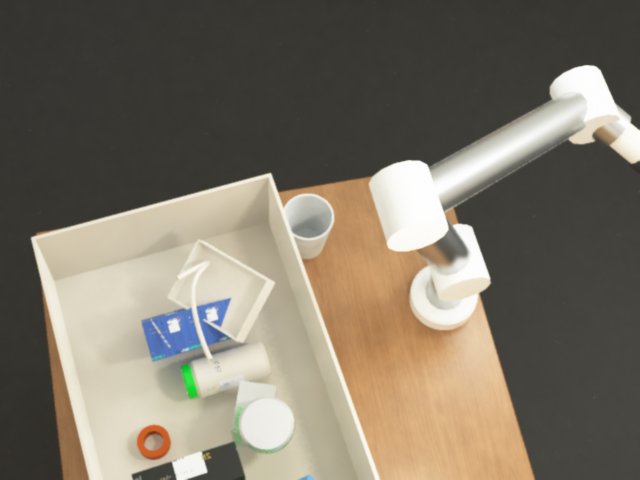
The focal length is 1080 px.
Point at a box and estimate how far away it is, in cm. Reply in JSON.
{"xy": [184, 329], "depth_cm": 173.2}
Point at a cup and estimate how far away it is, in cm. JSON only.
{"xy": [309, 223], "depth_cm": 191.7}
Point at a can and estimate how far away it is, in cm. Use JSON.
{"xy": [266, 424], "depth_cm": 164.7}
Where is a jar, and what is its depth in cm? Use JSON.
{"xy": [226, 370], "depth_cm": 174.7}
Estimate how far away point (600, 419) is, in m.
2.56
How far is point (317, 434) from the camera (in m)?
1.77
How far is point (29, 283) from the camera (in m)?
2.65
